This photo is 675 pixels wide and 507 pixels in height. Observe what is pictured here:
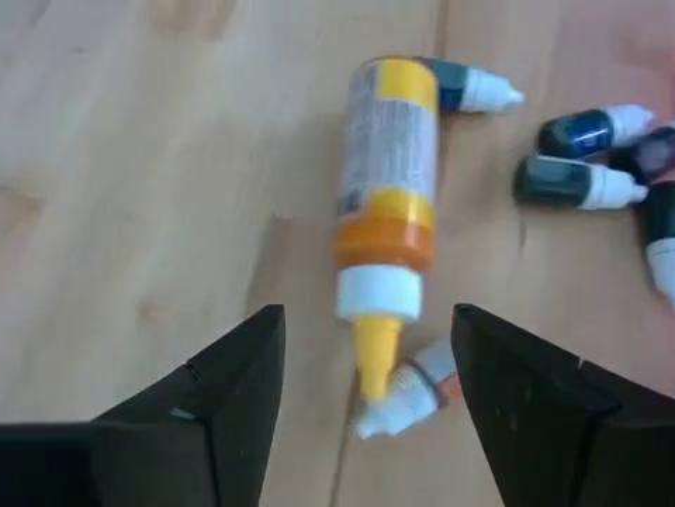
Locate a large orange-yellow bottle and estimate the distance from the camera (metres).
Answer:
(388,183), 0.151 metres

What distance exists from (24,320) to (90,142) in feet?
0.254

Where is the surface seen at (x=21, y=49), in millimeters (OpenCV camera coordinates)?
(-148, -95, 211)

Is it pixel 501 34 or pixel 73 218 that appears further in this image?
pixel 501 34

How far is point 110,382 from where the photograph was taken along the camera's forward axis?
0.520 feet

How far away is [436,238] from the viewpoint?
0.182 meters

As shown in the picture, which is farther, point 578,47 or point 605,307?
point 578,47

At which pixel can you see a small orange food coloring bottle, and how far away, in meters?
(411, 395), 0.145 meters

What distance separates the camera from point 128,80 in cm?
20.6

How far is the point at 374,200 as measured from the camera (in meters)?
0.150

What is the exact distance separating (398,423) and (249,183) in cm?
10.9

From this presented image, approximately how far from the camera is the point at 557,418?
0.226 feet

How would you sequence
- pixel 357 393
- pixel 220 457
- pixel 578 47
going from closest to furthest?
pixel 220 457, pixel 357 393, pixel 578 47

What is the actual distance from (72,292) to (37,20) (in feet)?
0.470

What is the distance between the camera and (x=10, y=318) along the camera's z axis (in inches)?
6.52

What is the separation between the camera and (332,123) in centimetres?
20.1

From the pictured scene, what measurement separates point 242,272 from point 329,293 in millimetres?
34

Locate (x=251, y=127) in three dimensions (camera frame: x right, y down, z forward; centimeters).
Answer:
(-3.8, -5.5, 19.9)

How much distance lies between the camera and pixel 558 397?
0.223ft
